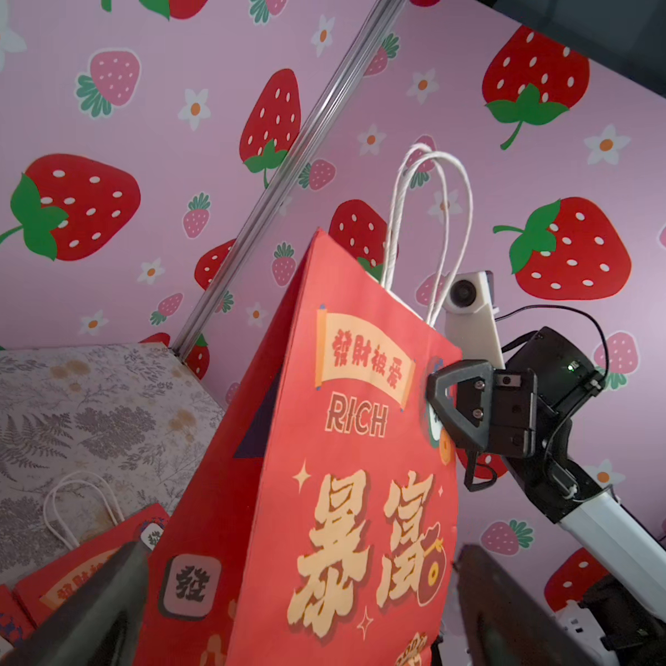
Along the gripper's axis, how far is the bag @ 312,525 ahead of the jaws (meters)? 0.046
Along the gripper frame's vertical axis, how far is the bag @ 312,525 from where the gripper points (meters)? down: 0.047
